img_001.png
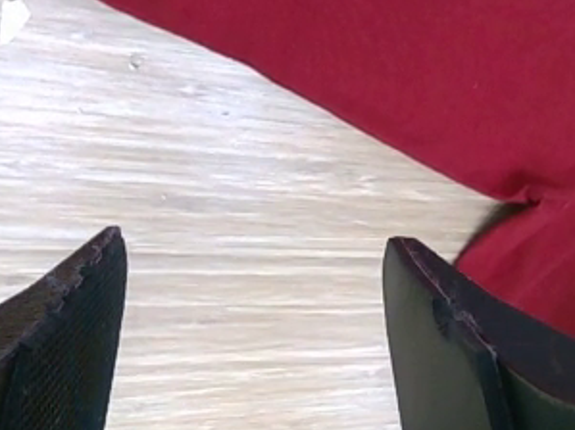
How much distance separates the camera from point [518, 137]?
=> 37.1 centimetres
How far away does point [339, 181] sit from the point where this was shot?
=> 34.6 centimetres
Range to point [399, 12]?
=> 31.0 centimetres
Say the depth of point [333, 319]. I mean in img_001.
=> 39.0 centimetres
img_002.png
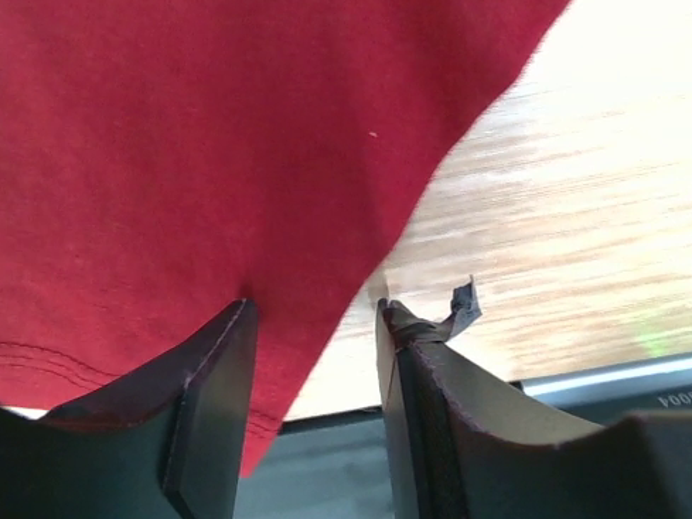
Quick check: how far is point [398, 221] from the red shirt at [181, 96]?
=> 5.9 centimetres
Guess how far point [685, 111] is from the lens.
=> 13.1 centimetres
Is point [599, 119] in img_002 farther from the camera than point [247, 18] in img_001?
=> No
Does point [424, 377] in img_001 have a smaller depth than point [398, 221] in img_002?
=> Yes
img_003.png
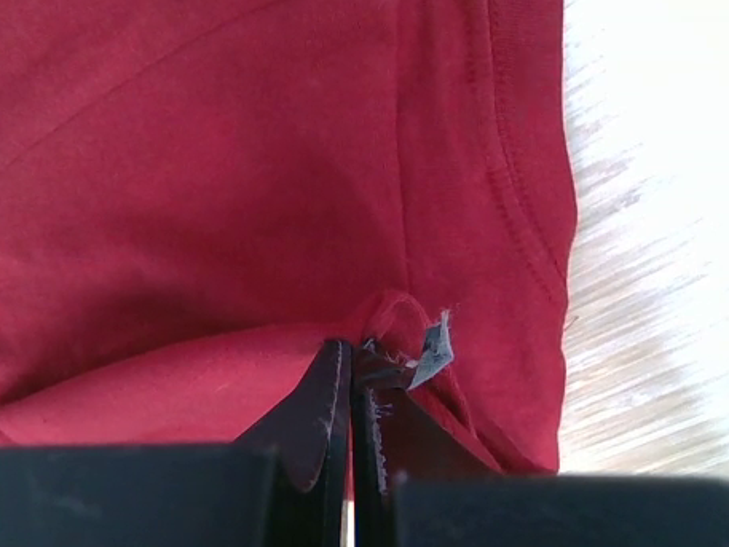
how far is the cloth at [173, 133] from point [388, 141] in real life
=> 6.5 centimetres
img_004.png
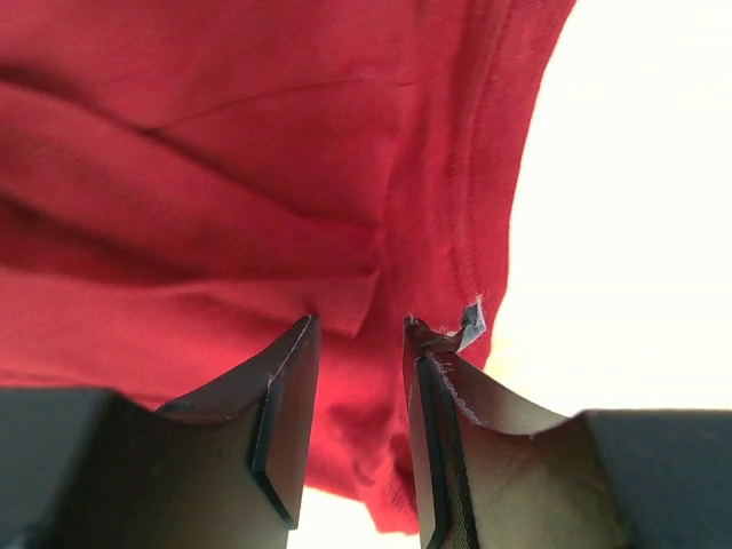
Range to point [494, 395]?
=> 8.4 centimetres
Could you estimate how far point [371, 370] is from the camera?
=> 17.9 centimetres
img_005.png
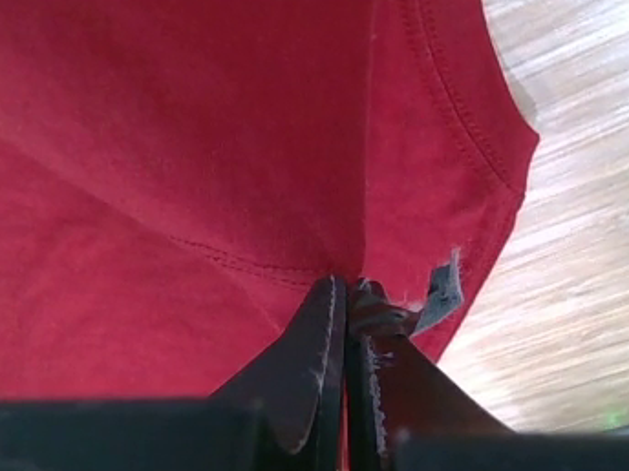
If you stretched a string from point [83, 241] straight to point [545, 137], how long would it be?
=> 17.5 centimetres
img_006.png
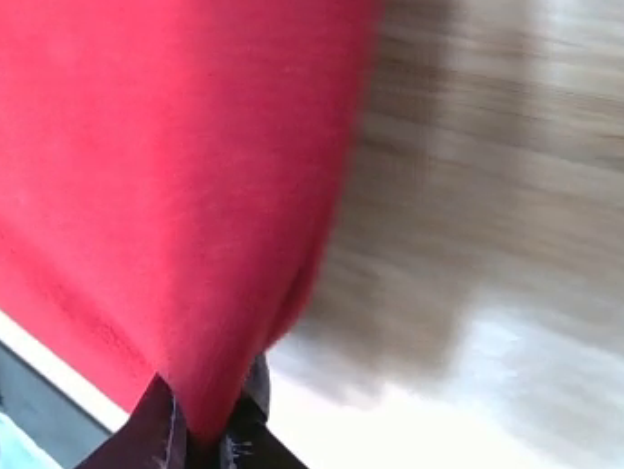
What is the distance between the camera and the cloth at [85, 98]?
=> 14.1 centimetres
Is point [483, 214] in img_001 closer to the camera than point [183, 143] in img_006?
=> No
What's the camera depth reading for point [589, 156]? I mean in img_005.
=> 24.1 centimetres
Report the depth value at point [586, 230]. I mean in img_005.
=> 25.6 centimetres
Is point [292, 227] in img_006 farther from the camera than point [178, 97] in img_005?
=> No
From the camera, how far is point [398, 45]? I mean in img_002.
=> 11.7 centimetres
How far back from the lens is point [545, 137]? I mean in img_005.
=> 24.0 centimetres
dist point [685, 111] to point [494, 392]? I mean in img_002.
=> 8.9 centimetres
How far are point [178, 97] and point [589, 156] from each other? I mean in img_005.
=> 13.9 centimetres
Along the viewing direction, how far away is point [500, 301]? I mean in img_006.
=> 11.4 centimetres
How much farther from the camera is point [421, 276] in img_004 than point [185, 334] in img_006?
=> 4.2 centimetres
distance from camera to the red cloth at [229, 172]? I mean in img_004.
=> 15.4 centimetres
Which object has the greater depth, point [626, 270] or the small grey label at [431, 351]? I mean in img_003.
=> Point [626, 270]
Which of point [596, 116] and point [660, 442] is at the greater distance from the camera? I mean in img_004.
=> Point [596, 116]
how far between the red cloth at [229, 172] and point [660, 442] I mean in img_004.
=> 14.8 centimetres
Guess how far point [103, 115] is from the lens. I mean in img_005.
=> 21.4 centimetres
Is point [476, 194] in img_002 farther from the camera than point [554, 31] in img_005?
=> No
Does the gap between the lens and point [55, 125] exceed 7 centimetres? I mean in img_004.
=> Yes
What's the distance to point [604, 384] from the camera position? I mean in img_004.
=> 22.8 centimetres
